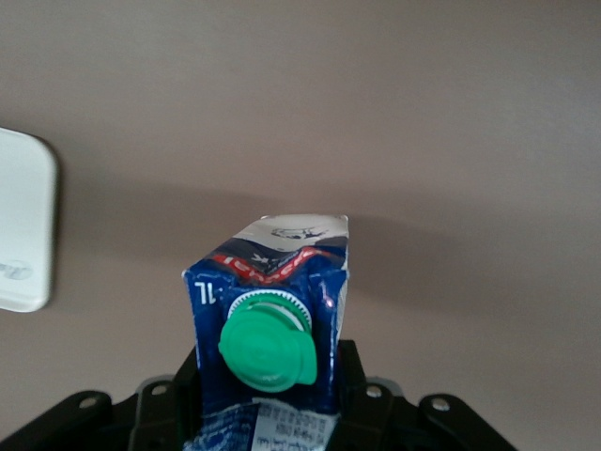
(1) Tell me the distance from the viewpoint to the spot at (192, 217). In inches, please.
Solution: Approx. 16.2in.
(2) Which is closer to where the photo was taken from, the spot at (262, 310) or the spot at (514, 184)?
Solution: The spot at (262, 310).
(3) what is distance of the spot at (227, 296) to the camera
In inches, please.
Solution: Approx. 4.7in.
